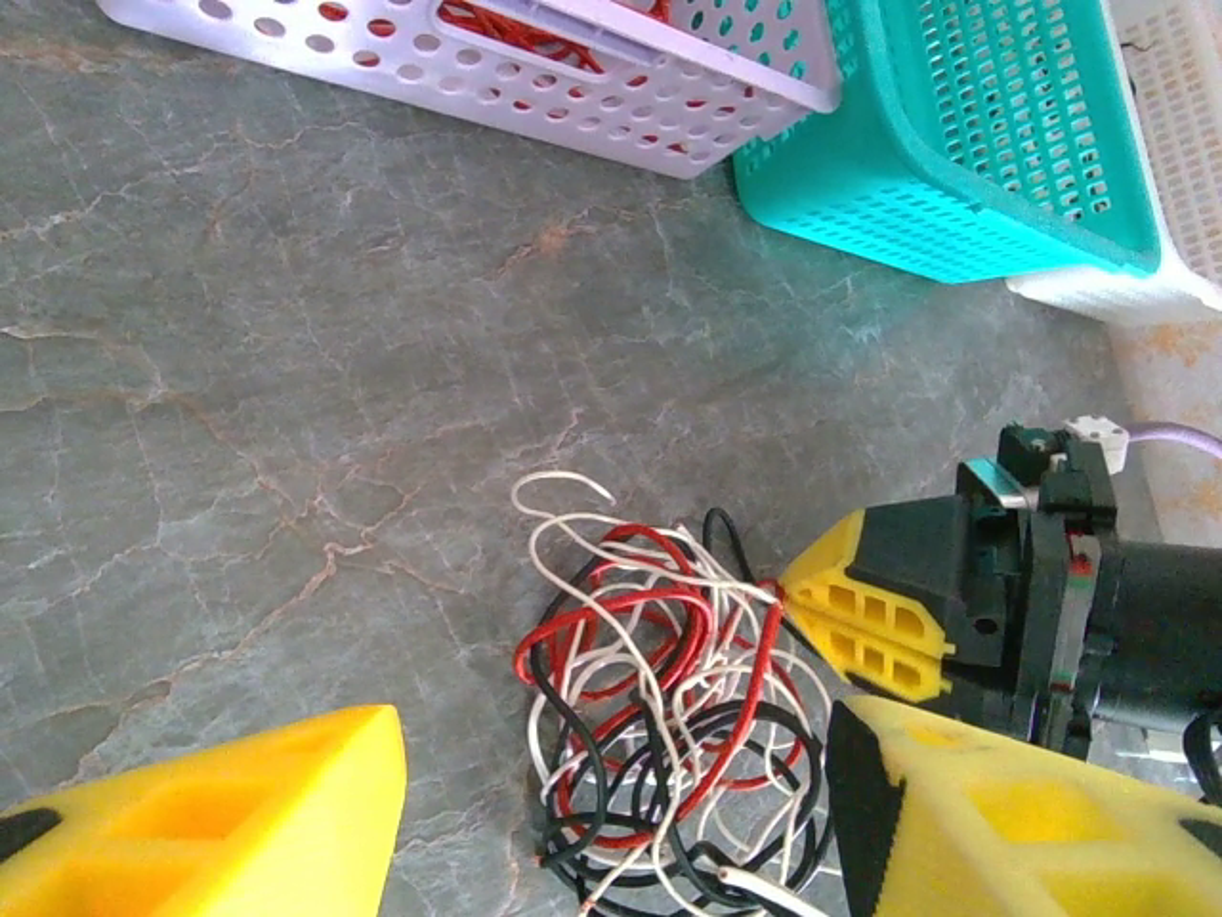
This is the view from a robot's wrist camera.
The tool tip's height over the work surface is 15.2 centimeters.
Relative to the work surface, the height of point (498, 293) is 0.0 centimeters.
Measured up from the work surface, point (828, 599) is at 6.4 centimeters.
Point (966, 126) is 2.9 centimeters above the work surface.
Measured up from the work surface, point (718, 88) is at 6.6 centimeters.
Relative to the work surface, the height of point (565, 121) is 2.1 centimeters.
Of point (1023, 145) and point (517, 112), point (517, 112) is lower.
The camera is 23.3 centimeters above the work surface.
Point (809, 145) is 5.9 centimeters above the work surface.
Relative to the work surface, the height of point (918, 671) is 8.8 centimeters.
